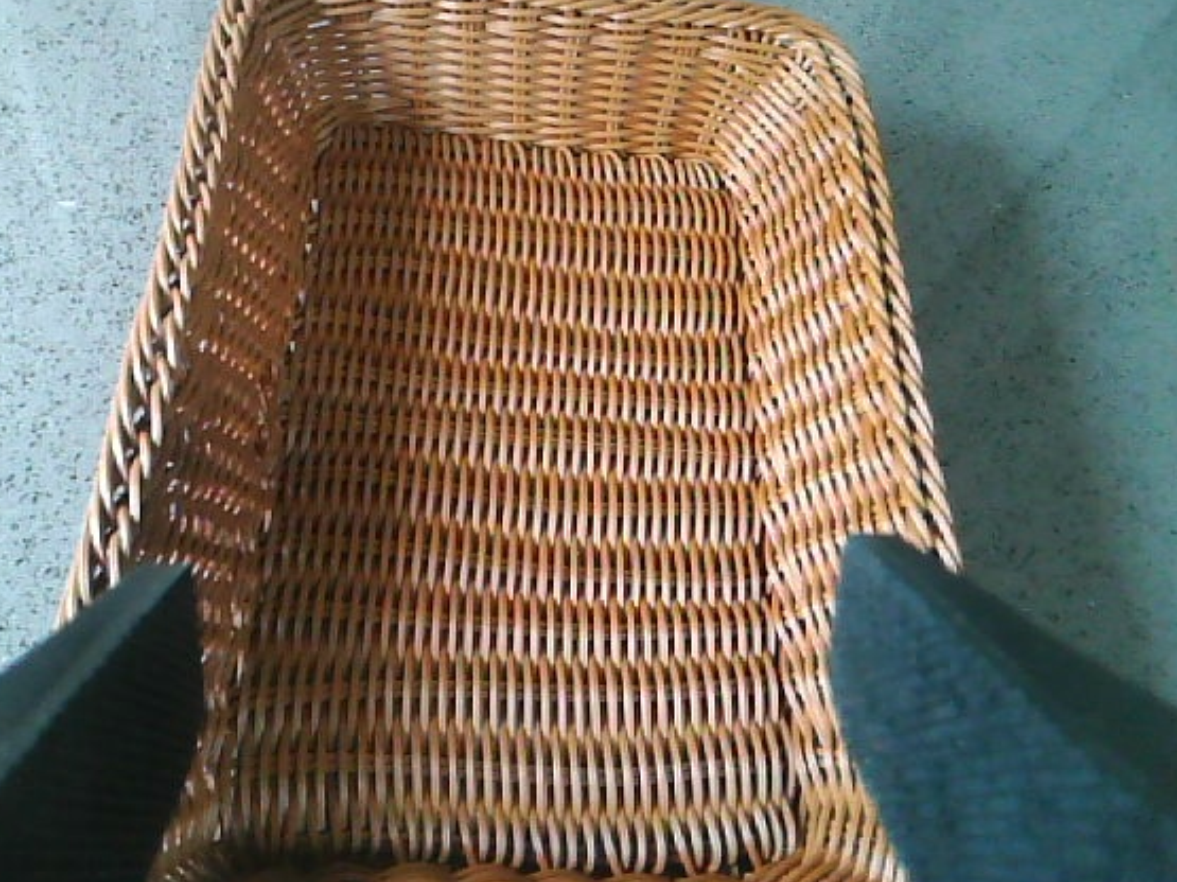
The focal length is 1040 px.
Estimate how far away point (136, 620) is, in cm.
9.0
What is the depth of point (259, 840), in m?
0.288
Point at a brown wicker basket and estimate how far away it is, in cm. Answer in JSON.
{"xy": [516, 401], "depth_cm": 37.2}
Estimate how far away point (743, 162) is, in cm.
43.2
